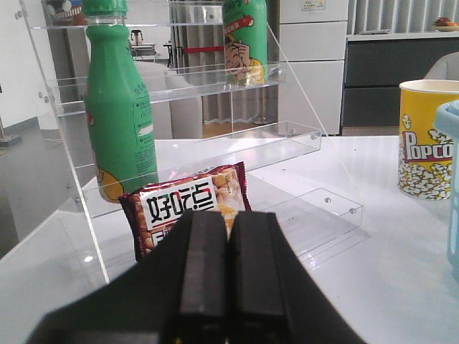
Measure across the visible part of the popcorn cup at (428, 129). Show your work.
Physical size ≈ 19.6 cm
Endpoints: (427, 198), (429, 79)
Apparent size = √((429 − 427)² + (198 − 79)²) = 119 px
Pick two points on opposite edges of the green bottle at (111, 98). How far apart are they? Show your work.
Physical size ≈ 6.2 cm
Endpoints: (85, 103), (149, 93)
Apparent size = √((149 − 85)² + (103 − 93)²) = 65 px
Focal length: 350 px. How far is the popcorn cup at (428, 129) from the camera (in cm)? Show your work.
Depth = focal length × physical size / apparent size = 350 × 19.6 / 119 = 57.6 cm
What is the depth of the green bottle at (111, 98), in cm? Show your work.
Depth = focal length × physical size / apparent size = 350 × 6.2 / 65 = 33.4 cm
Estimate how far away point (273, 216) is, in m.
0.110
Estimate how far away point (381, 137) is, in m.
0.881
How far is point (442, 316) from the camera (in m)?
0.343
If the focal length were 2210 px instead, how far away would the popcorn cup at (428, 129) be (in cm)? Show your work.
Depth = focal length × physical size / apparent size = 2210 × 19.6 / 119 = 364.0 cm
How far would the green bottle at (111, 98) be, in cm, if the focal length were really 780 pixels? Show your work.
Depth = focal length × physical size / apparent size = 780 × 6.2 / 65 = 74.4 cm
